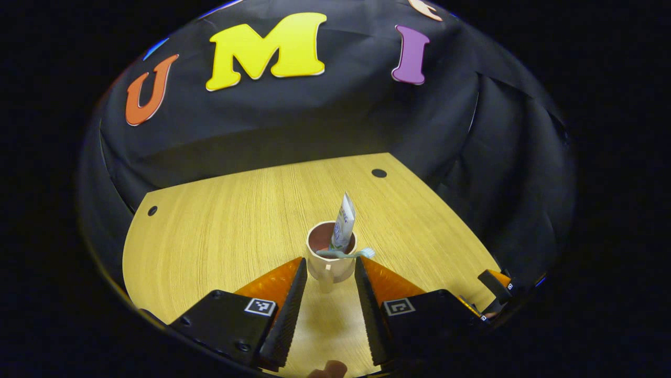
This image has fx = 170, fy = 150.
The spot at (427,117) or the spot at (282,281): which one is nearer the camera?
the spot at (282,281)
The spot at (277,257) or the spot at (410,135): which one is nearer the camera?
the spot at (277,257)
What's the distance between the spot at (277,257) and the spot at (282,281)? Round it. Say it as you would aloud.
twenty-two centimetres
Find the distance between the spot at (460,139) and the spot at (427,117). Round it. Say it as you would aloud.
seventeen centimetres
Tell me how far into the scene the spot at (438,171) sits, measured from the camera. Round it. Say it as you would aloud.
fifty-four centimetres
